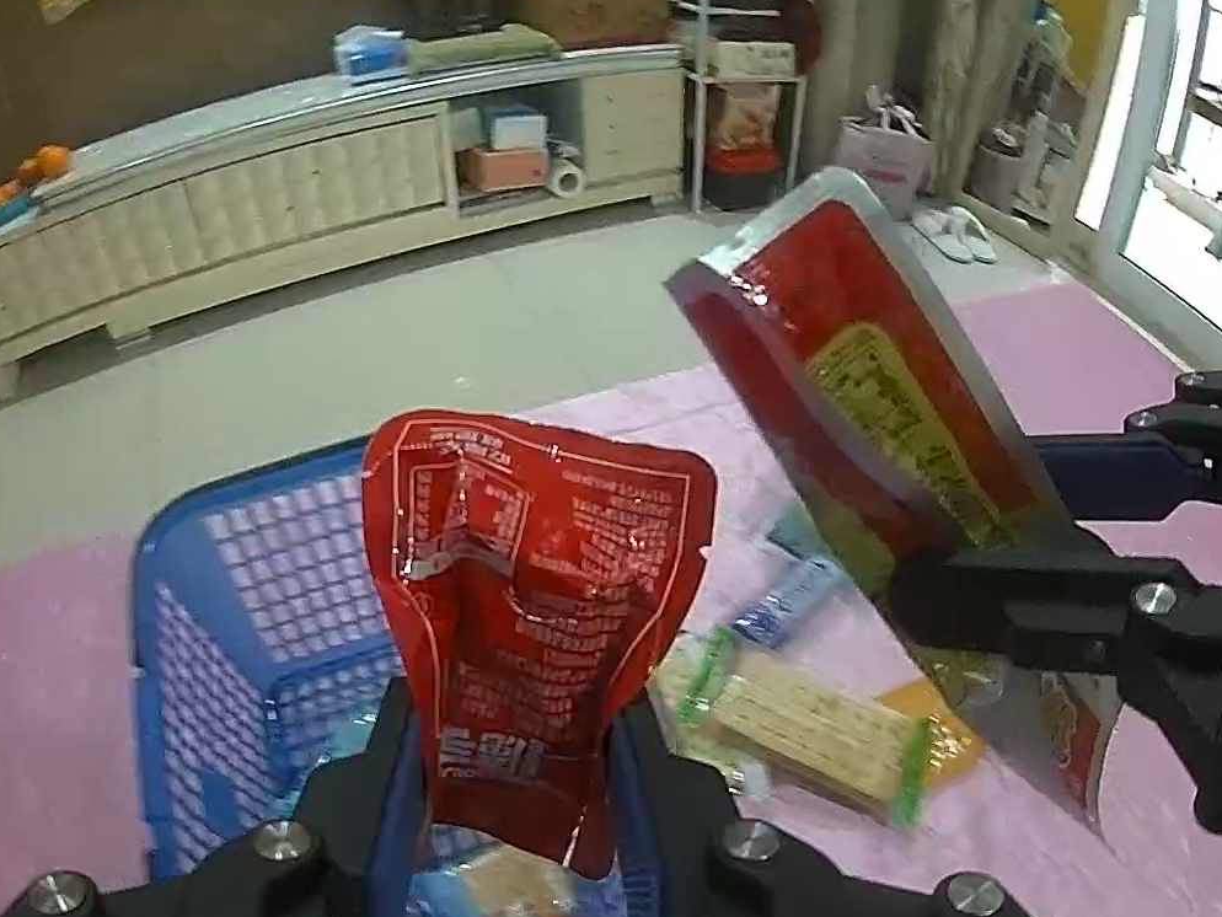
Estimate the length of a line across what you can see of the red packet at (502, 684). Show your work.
Physical span ~ 6.5 cm
Endpoints: (475, 829), (551, 428)
Apparent span = sqrt((551 - 475)**2 + (829 - 428)**2) = 408 px
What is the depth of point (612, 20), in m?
1.415
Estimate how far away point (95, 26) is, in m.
1.233
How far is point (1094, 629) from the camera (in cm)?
8.7
